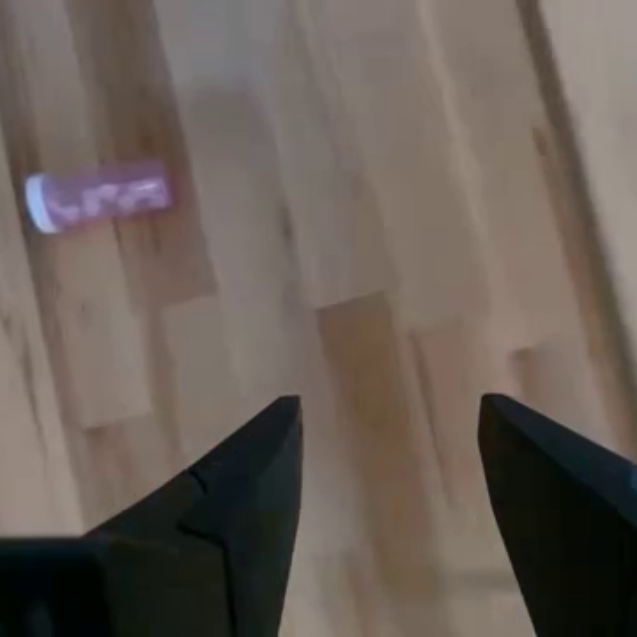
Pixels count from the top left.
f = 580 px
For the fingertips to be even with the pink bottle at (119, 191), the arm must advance 19 centimetres.
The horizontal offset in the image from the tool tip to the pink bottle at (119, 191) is 12 centimetres left.
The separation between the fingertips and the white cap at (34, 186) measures 24 centimetres.
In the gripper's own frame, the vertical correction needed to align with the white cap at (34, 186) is 2 centimetres up.
